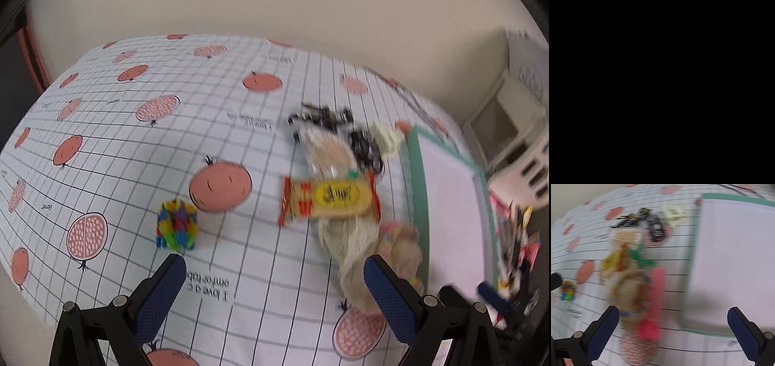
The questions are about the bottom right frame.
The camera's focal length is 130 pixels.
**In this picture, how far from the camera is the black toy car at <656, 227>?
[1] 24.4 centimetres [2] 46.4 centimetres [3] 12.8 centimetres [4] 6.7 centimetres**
1

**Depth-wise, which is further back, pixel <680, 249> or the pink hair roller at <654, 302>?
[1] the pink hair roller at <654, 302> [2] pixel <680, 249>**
2

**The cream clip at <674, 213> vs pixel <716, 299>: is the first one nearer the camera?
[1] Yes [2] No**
2

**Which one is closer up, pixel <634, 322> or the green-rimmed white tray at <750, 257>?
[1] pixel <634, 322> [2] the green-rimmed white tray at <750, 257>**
1

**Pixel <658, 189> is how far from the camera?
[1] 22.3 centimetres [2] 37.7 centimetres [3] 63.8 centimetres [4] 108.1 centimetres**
2

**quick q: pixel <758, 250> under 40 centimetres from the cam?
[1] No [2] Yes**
2

